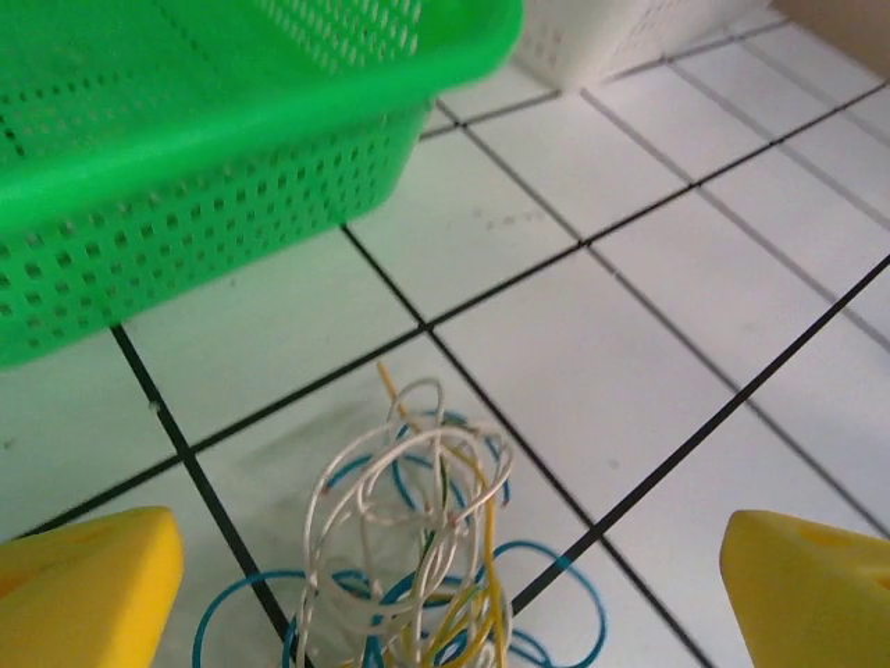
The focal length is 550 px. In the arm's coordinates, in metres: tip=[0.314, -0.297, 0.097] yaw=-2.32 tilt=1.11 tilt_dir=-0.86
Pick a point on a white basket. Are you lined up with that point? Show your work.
White basket: at (576, 41)
Going straight down, the gripper lands at: (396, 608)
Error right in the picture ≈ 0.083 m
Error up in the picture ≈ 0.286 m
Picture right, in the arm's axes = (cos(yaw), sin(yaw)) = (cos(-2.32), sin(-2.32)) = (-0.681, -0.732)
Picture up, in the arm's axes = (-sin(yaw), cos(yaw)) = (0.732, -0.681)
Move = error right × picture right + error up × picture up = 0.083 × (-0.681, -0.732) + 0.286 × (0.732, -0.681) = (0.153, -0.256) m
New position = tip + move = (0.314, -0.297) + (0.153, -0.256) = (0.467, -0.553) m
Length of the move = √(0.153² + (-0.256)²) = 0.298 m
Lined up (within 0.02 m)? 0.298 ≥ 0.02, so no
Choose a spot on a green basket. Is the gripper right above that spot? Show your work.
Green basket: at (184, 138)
Going straight down, the gripper lands at: (396, 608)
Error right in the picture ≈ -0.063 m
Error up in the picture ≈ 0.079 m
Picture right, in the arm's axes = (cos(yaw), sin(yaw)) = (cos(-2.32), sin(-2.32)) = (-0.681, -0.732)
Picture up, in the arm's axes = (-sin(yaw), cos(yaw)) = (0.732, -0.681)
Move = error right × picture right + error up × picture up = -0.063 × (-0.681, -0.732) + 0.079 × (0.732, -0.681) = (0.101, -0.008) m
New position = tip + move = (0.314, -0.297) + (0.101, -0.008) = (0.415, -0.305) m
Length of the move = √(0.101² + (-0.008)²) = 0.101 m
Lined up (within 0.02 m)? 0.101 ≥ 0.02, so no
